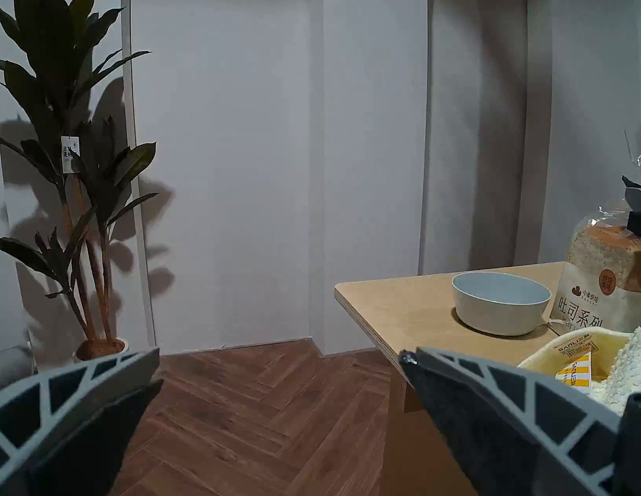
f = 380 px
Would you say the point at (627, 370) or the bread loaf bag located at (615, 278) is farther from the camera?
The bread loaf bag located at (615, 278).
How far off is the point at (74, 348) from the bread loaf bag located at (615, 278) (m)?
1.77 m.
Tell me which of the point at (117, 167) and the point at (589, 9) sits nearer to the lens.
The point at (117, 167).
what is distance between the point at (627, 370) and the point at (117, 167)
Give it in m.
1.52 m.
